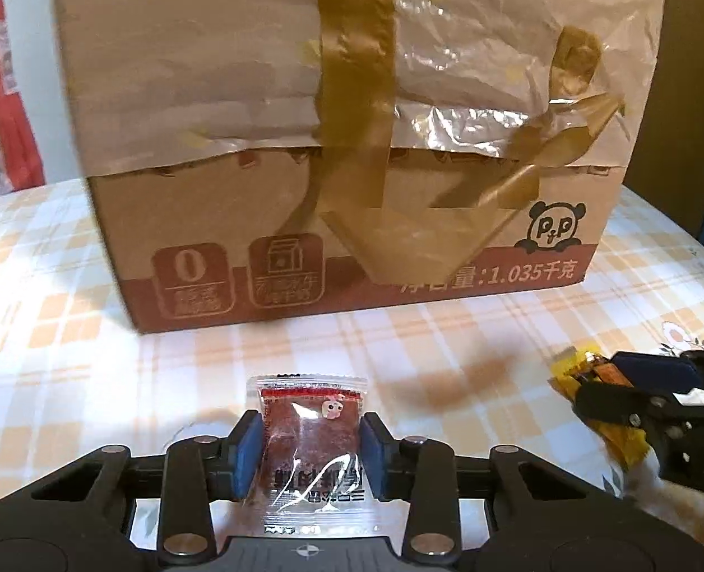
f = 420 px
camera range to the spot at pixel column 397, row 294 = 22.5 centimeters
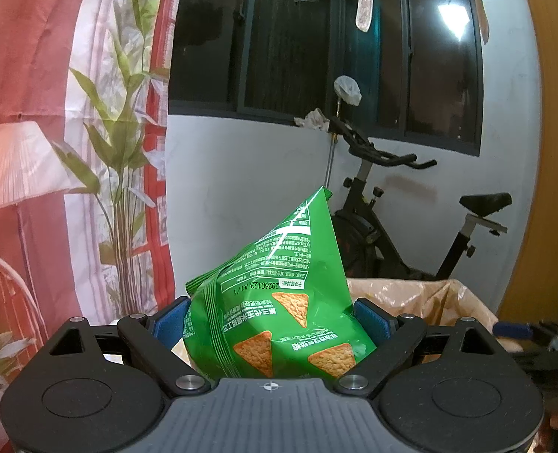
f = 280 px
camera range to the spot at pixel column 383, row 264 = 127.8 centimeters
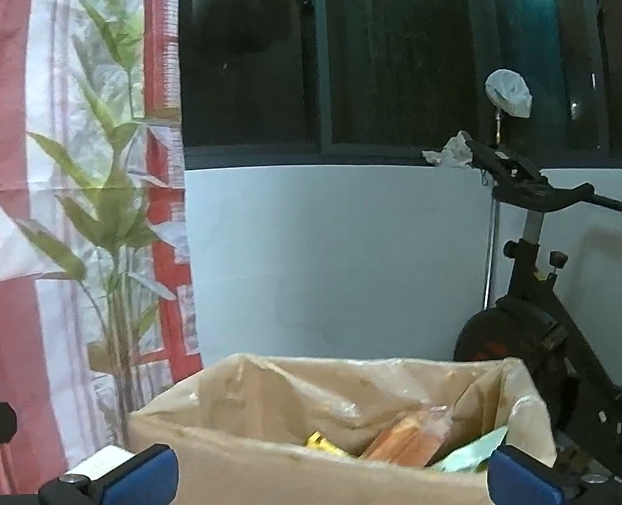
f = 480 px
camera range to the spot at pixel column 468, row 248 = 170.2 centimeters
